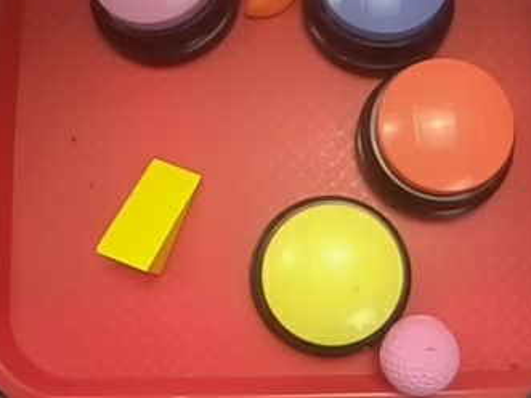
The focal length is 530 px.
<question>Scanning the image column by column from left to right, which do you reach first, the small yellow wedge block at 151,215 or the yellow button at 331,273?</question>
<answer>the small yellow wedge block</answer>
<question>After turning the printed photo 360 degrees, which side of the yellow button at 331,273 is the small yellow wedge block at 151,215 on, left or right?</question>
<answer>left</answer>
